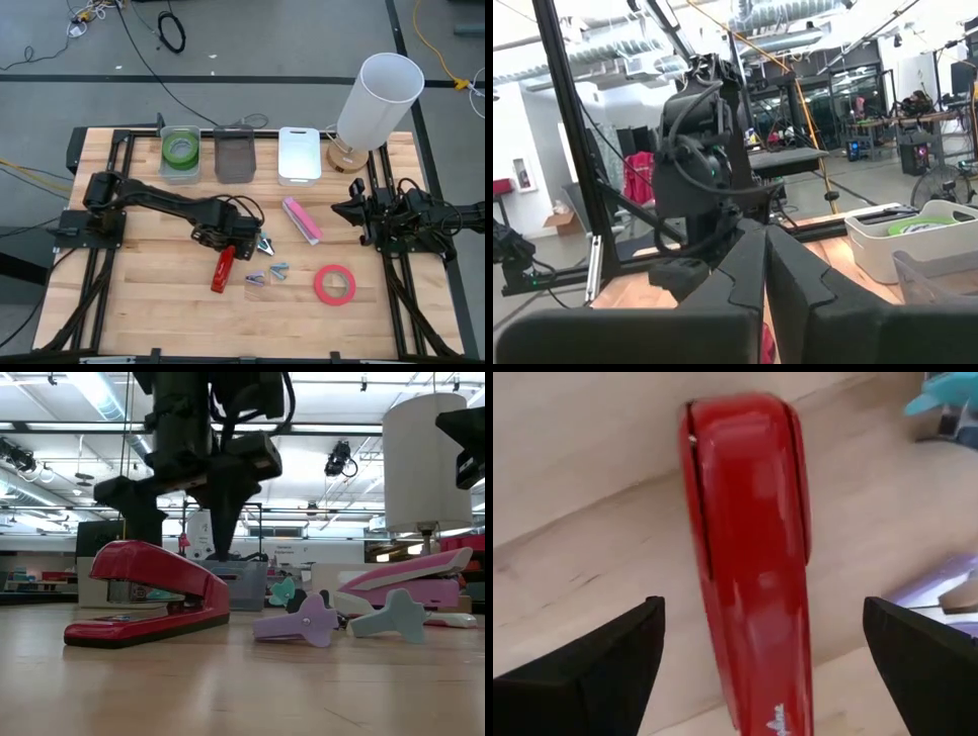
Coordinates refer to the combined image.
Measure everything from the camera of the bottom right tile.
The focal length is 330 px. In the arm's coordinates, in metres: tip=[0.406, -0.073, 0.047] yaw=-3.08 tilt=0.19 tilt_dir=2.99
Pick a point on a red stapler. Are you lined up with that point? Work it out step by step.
Red stapler: pixel (751, 564)
Going straight down, the gripper lands at: (767, 613)
Offset right in the image ≈ -0.006 m
Offset up in the image ≈ 0.017 m
Image right, in the arm's axes = (cos(yaw), sin(yaw)) = (cos(-3.08), sin(-3.08)) = (-0.998, -0.062)
Image up, in the arm's axes = (-sin(yaw), cos(yaw)) = (0.062, -0.998)
Move = offset right * image right + offset up * image up = -0.006 * (-0.998, -0.062) + 0.017 * (0.062, -0.998) = (0.007, -0.017) m
New position = tip + move = (0.406, -0.073) + (0.007, -0.017) = (0.413, -0.090) m
Length of the move = sqrt(0.007^2 + (-0.017)^2) = 0.018 m
Lined up (within 0.02 m)? 0.018 < 0.02, so yes
